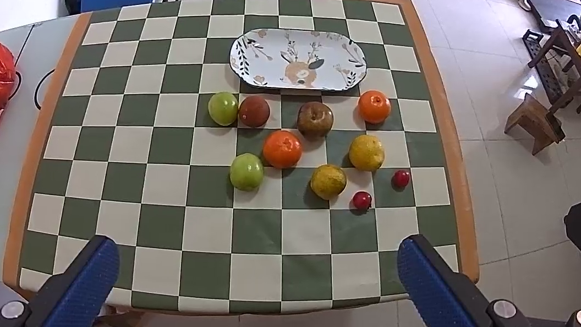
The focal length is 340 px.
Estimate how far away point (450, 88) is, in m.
1.532
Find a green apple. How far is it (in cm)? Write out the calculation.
Location: (247, 170)
Edges: (246, 153), (246, 190)
Span in pixels = 190 - 153 = 37 px
Real span ≈ 5.9 cm
Distance from the camera = focal length * real span / span in pixels = 340 * 5.9 / 37 = 54.2 cm
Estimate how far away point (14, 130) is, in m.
0.611
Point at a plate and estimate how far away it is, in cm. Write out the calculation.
Location: (283, 58)
Edges: (230, 56), (366, 63)
Span in pixels = sqrt((366 - 230)^2 + (63 - 56)^2) = 136 px
Real span ≈ 27.5 cm
Distance from the camera = focal length * real span / span in pixels = 340 * 27.5 / 136 = 68.8 cm
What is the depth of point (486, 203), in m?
1.247
